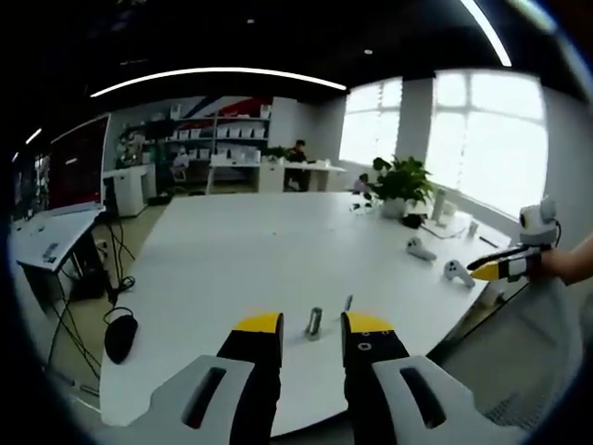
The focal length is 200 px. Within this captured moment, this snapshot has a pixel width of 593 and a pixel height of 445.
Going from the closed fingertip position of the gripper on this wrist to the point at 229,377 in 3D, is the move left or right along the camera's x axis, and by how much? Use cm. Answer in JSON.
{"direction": "left", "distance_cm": 2.6}

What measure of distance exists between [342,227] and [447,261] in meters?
0.469

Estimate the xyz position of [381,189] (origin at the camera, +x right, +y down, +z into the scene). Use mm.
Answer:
(386, -201, 1001)

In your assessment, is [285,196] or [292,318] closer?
[292,318]

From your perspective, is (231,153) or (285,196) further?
(231,153)

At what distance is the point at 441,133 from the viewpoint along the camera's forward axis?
7.147ft

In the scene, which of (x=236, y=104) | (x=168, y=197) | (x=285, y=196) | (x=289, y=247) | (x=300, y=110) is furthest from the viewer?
(x=300, y=110)

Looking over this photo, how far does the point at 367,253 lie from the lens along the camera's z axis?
641mm

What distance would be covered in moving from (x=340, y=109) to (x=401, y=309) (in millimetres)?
5282

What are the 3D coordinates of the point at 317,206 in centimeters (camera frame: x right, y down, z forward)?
(4.1, -11.4, 108.1)

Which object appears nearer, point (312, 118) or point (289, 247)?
point (289, 247)

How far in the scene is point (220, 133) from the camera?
4625 millimetres

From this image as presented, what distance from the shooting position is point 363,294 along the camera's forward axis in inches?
17.43

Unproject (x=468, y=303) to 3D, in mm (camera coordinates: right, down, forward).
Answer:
(459, 222, 398)

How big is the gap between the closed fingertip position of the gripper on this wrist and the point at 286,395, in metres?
0.213

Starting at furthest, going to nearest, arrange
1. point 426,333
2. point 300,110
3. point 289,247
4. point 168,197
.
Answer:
point 300,110
point 168,197
point 289,247
point 426,333

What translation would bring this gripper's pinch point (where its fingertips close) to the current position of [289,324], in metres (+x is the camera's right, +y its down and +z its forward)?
(-0.036, 0.136, 0.216)

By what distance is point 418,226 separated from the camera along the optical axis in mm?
946

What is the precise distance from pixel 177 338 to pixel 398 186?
110.6cm

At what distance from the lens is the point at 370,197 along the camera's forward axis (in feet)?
3.312

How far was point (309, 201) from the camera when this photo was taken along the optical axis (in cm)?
115.9

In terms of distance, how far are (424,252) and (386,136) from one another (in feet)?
11.220

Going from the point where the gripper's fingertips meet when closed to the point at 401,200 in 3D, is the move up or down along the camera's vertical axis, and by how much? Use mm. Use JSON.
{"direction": "up", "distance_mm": 201}

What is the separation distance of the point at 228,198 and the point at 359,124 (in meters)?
3.965

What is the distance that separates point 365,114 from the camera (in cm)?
374.0

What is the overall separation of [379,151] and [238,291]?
12.671 ft

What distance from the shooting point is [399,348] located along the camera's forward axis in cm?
6.9
